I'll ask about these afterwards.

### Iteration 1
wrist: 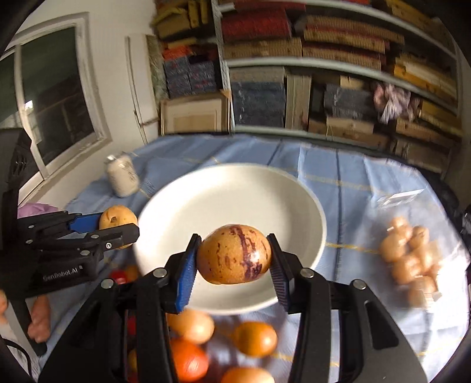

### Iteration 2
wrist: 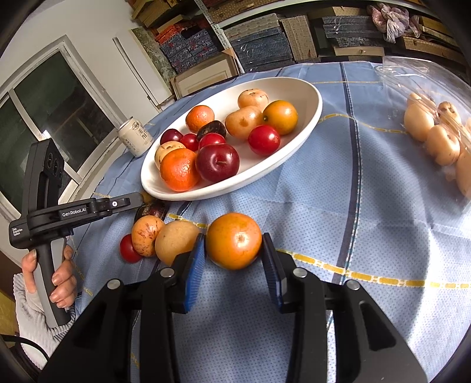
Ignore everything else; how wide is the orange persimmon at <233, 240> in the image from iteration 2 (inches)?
Best guess: 1.4 inches.

